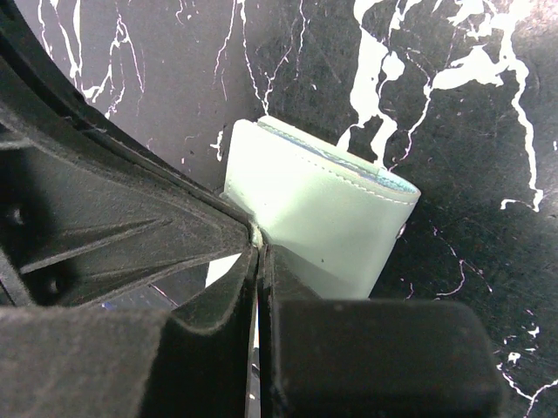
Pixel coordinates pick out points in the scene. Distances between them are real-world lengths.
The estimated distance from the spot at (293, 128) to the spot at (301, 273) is 0.061 metres.
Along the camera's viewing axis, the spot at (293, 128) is 0.143 metres out.
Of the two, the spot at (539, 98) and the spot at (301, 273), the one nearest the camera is the spot at (539, 98).
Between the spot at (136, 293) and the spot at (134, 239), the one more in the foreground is the spot at (134, 239).
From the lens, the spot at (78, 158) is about 0.098 metres away.
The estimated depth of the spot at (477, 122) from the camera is 0.106 metres.
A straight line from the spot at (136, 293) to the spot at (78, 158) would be 0.218 metres long.
